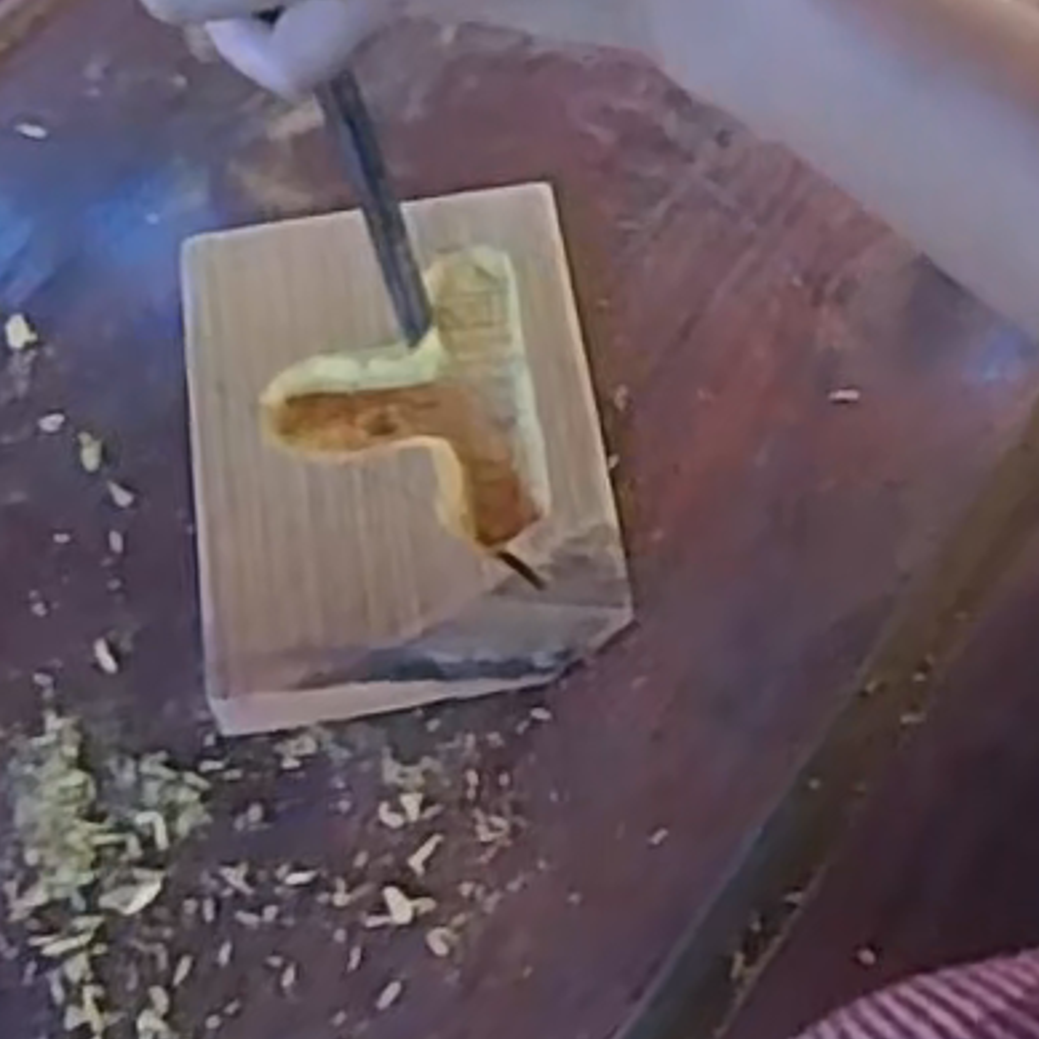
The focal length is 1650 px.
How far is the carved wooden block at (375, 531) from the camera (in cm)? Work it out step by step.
Opposite edges: (350, 212), (427, 705)
Physical span ≈ 13.4 cm
Apparent span = √((427 − 350)² + (705 − 212)²) = 499 px
Distance = focal length × physical span / apparent span = 1650 × 13.4 / 499 = 44.3 cm
